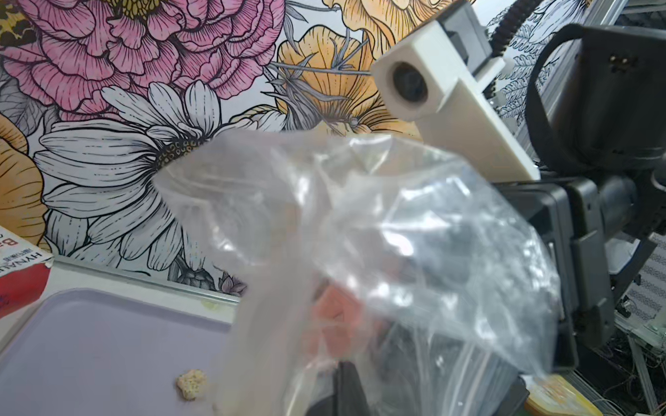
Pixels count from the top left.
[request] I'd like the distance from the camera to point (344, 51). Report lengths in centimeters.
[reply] Approximately 48.1 centimeters.
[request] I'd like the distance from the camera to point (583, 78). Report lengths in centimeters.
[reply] 17.8 centimeters.
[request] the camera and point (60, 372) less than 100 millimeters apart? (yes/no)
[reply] No
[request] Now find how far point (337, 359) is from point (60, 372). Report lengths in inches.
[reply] Roughly 11.5 inches.
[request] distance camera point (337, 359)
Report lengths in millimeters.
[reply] About 98 millimeters from the camera.
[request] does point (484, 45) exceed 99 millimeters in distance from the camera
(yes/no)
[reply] Yes
